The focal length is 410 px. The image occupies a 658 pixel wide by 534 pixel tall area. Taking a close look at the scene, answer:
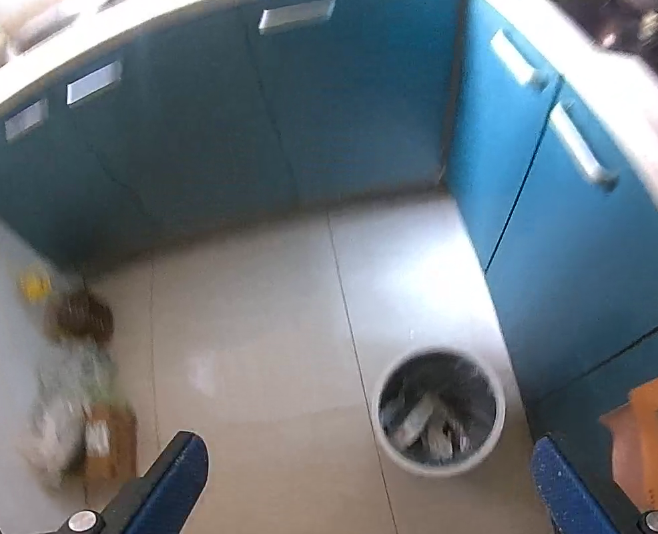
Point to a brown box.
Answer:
(117, 442)

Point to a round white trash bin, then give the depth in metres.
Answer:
[436, 413], 0.797 metres

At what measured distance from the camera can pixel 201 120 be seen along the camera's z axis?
2.784 feet

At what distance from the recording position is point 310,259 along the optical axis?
3.887 feet

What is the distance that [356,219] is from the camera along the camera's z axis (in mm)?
1230

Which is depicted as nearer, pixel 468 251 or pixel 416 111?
pixel 416 111

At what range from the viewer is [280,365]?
1047 millimetres

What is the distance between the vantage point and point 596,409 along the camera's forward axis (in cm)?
48.5

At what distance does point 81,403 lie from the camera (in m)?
0.875

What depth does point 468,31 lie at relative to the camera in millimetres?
683

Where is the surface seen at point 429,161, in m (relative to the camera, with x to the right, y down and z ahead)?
(0.276, -0.303, 1.101)

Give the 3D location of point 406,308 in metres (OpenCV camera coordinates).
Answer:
(0.204, 0.109, 1.067)

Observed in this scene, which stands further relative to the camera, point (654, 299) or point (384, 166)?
point (384, 166)

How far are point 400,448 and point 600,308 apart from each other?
0.454m

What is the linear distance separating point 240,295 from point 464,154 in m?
0.717

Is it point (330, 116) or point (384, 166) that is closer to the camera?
point (330, 116)

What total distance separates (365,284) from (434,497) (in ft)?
1.941

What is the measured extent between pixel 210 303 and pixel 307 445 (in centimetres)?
49.5

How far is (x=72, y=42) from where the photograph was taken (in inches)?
24.42
